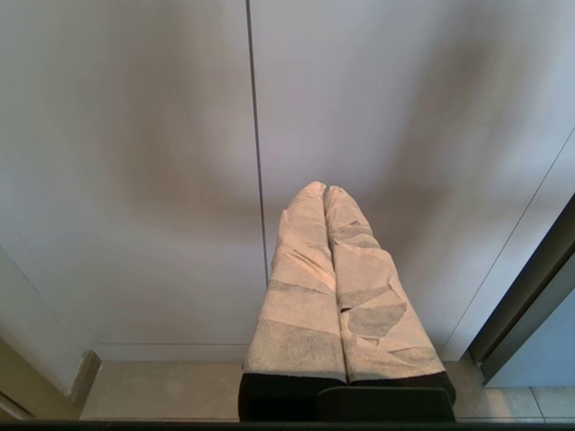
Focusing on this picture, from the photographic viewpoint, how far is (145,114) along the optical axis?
51.9 centimetres

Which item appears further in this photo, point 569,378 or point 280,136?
point 569,378

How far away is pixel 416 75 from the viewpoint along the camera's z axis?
1.627 feet

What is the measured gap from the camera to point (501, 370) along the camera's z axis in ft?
3.114

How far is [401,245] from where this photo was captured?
72.8 cm

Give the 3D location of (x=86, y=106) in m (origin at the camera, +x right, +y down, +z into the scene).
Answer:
(-0.261, -0.141, 0.508)

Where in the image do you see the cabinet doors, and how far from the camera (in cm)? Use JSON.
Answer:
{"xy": [145, 150], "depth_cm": 55.9}

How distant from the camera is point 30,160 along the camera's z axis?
56.1cm

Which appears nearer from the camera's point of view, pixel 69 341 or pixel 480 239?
pixel 480 239

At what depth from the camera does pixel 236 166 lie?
1.930ft

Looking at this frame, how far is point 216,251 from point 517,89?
53.1 centimetres

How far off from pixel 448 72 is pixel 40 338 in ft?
2.855

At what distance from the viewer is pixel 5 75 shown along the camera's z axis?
0.473 m

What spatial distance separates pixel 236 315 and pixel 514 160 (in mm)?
623

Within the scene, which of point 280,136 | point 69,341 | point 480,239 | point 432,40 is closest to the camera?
point 432,40

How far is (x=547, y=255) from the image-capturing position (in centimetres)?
76.4

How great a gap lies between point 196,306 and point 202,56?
0.547 metres

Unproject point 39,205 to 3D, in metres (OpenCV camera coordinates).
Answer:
(-0.393, -0.017, 0.619)
